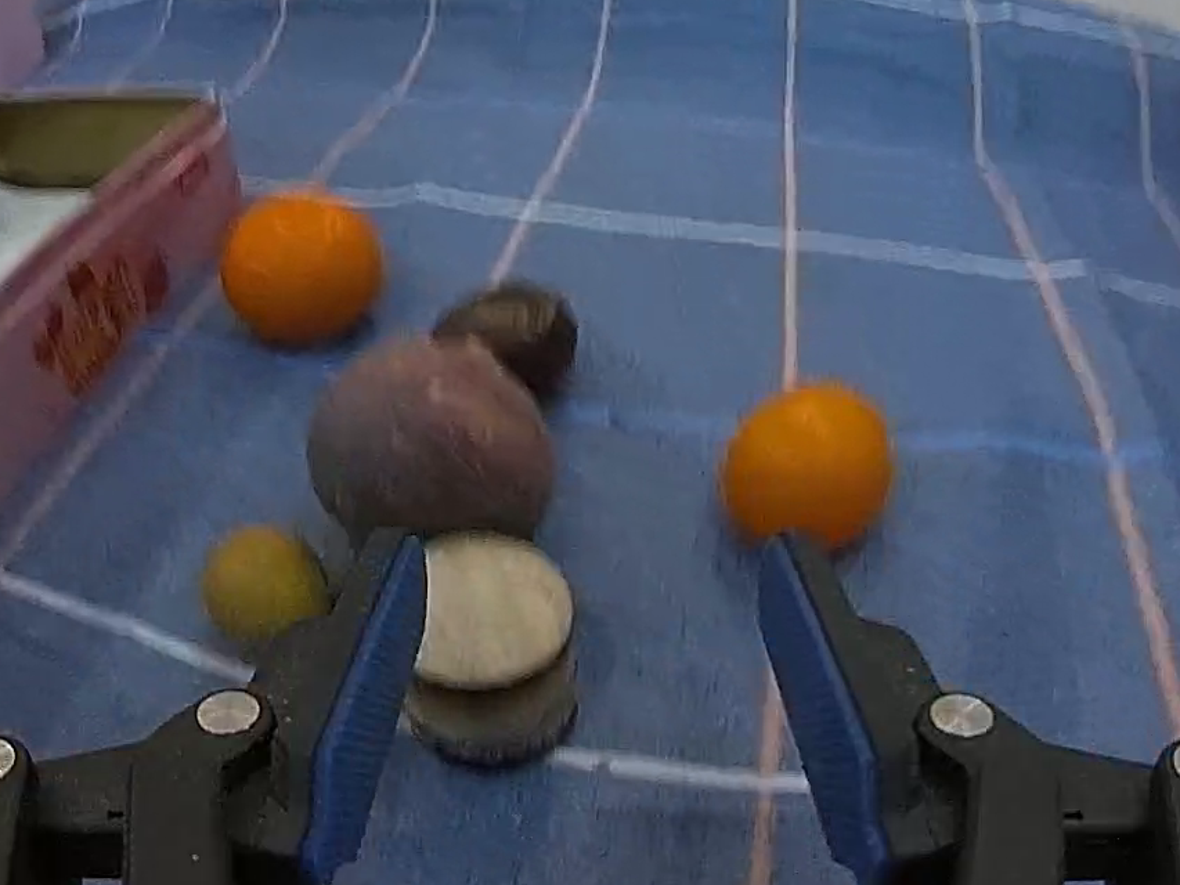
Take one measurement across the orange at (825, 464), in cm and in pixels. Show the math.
True span: about 3.5 cm
Endpoints: (725, 454), (893, 472)
Span in pixels = sqrt((893 - 725)^2 + (472 - 454)^2) = 169 px
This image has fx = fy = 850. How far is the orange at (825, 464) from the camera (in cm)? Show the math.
Distance from the camera = focal length * true span / span in pixels = 850 * 3.5 / 169 = 17.6 cm
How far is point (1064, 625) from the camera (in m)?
0.15
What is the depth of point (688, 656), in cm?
15.6
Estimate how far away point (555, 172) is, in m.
0.31
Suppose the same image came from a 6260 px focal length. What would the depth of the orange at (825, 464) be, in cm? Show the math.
Distance from the camera = focal length * true span / span in pixels = 6260 * 3.5 / 169 = 129.6 cm
